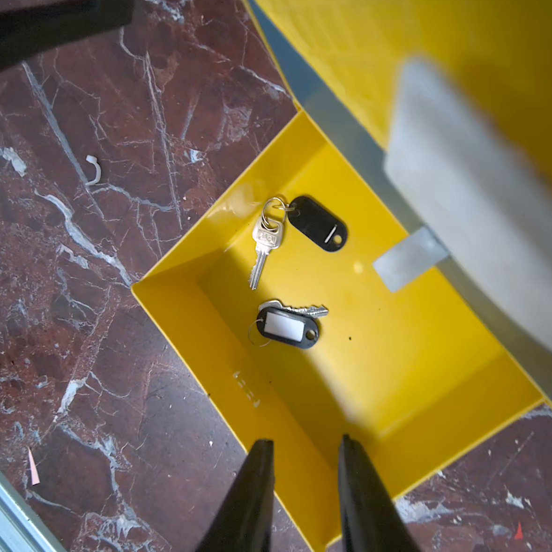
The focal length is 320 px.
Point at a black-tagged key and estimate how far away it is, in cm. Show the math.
Location: (310, 217)
Opposite edges: (291, 203), (344, 244)
Size in pixels = sqrt((344 - 291)**2 + (244 - 203)**2) = 67 px
Physical size ~ 4.8 cm
Distance from the camera = focal length * physical size / size in pixels = 320 * 4.8 / 67 = 22.9 cm
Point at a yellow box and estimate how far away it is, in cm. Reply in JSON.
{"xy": [406, 377], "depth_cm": 22.3}
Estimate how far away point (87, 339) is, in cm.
28.2
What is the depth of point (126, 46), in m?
0.27
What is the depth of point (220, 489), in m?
0.26
